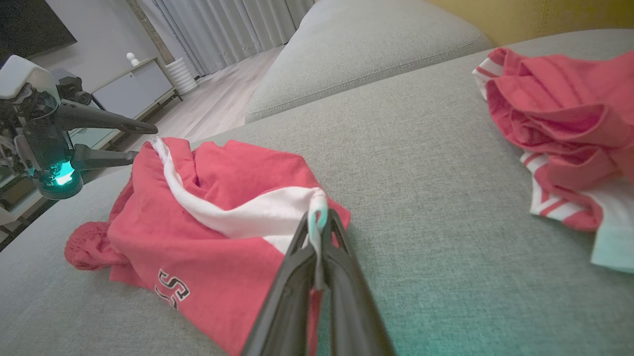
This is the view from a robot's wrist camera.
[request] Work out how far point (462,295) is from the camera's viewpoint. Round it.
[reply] 11 cm
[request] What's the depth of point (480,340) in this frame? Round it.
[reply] 10 cm
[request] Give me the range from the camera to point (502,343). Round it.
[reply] 10 cm
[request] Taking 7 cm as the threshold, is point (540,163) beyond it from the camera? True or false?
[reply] true
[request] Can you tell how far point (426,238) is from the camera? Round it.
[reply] 14 cm
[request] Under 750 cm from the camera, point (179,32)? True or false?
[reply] true
